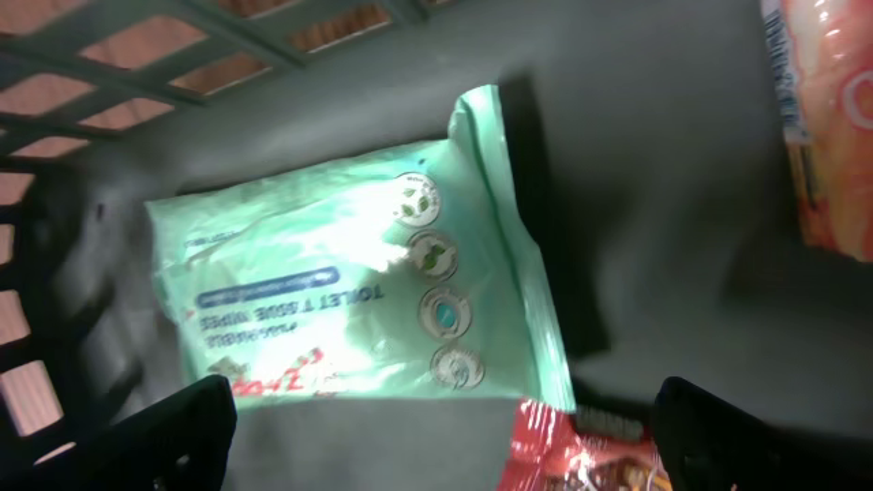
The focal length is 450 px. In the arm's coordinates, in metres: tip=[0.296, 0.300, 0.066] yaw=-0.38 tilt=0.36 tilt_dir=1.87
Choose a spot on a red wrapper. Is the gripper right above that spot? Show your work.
Red wrapper: pixel (573, 457)
Spot straight below the gripper: (457, 356)
Error right in the picture ~ 0.032 m
Error up in the picture ~ -0.031 m
Picture right, in the arm's axes = (cos(yaw), sin(yaw)) = (cos(-0.38), sin(-0.38)) = (0.929, -0.371)
Picture up, in the arm's axes = (-sin(yaw), cos(yaw)) = (0.371, 0.929)
Move = error right * picture right + error up * picture up = 0.032 * (0.929, -0.371) + (-0.031) * (0.371, 0.929) = (0.018, -0.041) m
Goal = tip + move = (0.296, 0.300) + (0.018, -0.041) = (0.314, 0.259) m
Length of the move = sqrt(0.018**2 + (-0.041)**2) = 0.045 m
Lined up (within 0.02 m)? 0.045 >= 0.02, so no
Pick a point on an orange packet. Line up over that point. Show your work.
Orange packet: pixel (825, 123)
Spot straight below the gripper: (457, 356)
Error right in the picture ~ 0.075 m
Error up in the picture ~ 0.059 m
Picture right, in the arm's axes = (cos(yaw), sin(yaw)) = (cos(-0.38), sin(-0.38)) = (0.929, -0.371)
Picture up, in the arm's axes = (-sin(yaw), cos(yaw)) = (0.371, 0.929)
Move = error right * picture right + error up * picture up = 0.075 * (0.929, -0.371) + 0.059 * (0.371, 0.929) = (0.092, 0.027) m
Goal = tip + move = (0.296, 0.300) + (0.092, 0.027) = (0.388, 0.327) m
Length of the move = sqrt(0.092**2 + 0.027**2) = 0.096 m
Lined up before the move (within 0.02 m)? 0.096 >= 0.02, so no
